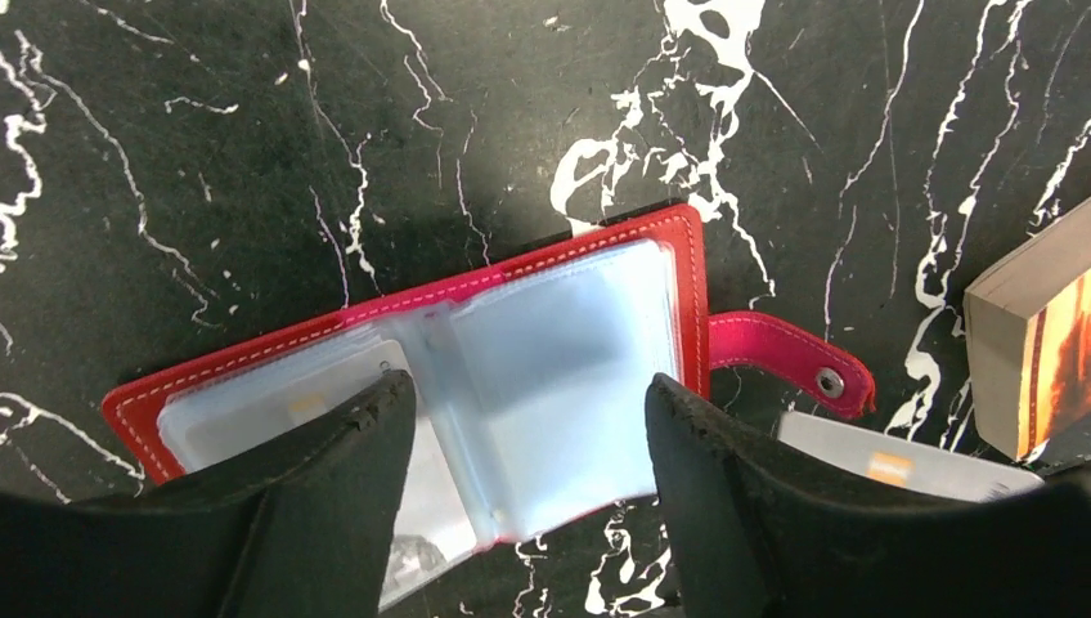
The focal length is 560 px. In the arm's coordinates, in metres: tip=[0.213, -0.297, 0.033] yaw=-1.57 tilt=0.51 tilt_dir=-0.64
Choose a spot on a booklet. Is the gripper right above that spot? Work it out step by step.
Booklet: pixel (1029, 335)
Spot straight below the gripper: (520, 369)
Gap right in the picture ≈ 0.190 m
Gap up in the picture ≈ -0.014 m, ignoring height (the point only appears above the landing spot because of the viewpoint)
Picture right, in the arm's axes = (cos(yaw), sin(yaw)) = (cos(-1.57), sin(-1.57)) = (0.001, -1.000)
Picture up, in the arm's axes = (-sin(yaw), cos(yaw)) = (1.000, 0.001)
Move = gap right × picture right + gap up × picture up = 0.190 × (0.001, -1.000) + (-0.014) × (1.000, 0.001) = (-0.014, -0.190) m
Goal = tip + move = (0.213, -0.297) + (-0.014, -0.190) = (0.199, -0.487) m
Distance to move = √((-0.014)² + (-0.190)²) = 0.191 m
Lined up (within 0.02 m)? 0.191 ≥ 0.02, so no
